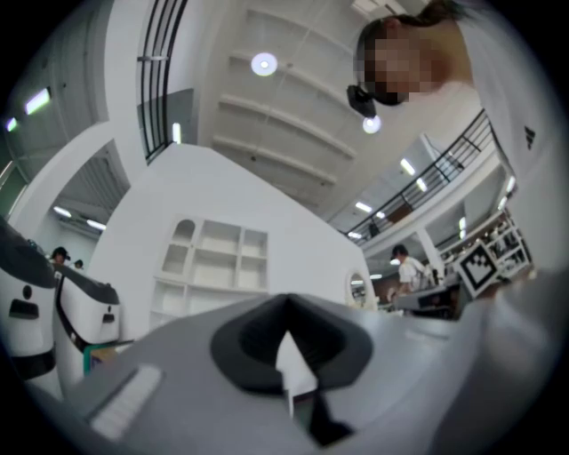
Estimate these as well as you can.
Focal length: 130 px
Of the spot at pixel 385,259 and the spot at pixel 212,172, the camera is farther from the spot at pixel 385,259.
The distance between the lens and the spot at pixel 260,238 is one hundred fifty-two centimetres.
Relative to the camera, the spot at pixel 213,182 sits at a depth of one hundred seventy-eight centimetres.
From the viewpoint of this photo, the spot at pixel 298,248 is one hundred seventy-eight centimetres away.
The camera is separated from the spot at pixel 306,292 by one hundred forty-eight centimetres.
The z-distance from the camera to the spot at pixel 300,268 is one hundred sixty-two centimetres.
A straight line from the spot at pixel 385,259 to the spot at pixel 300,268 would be four hundred sixty-seven centimetres long.
